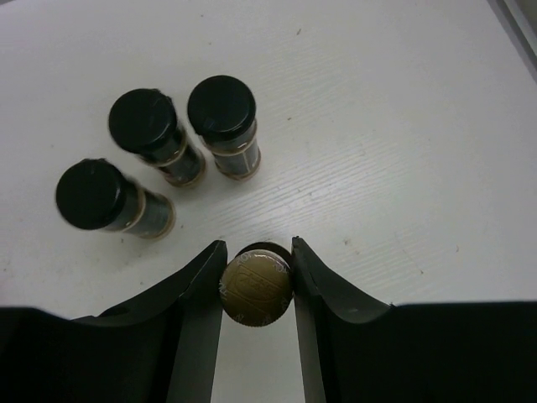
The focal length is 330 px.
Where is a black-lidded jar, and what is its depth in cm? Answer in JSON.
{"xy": [96, 196], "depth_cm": 18.3}
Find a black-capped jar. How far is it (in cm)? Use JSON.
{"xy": [221, 101], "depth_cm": 19.4}
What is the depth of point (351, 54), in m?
0.312
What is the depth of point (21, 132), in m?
0.301
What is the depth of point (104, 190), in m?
0.183
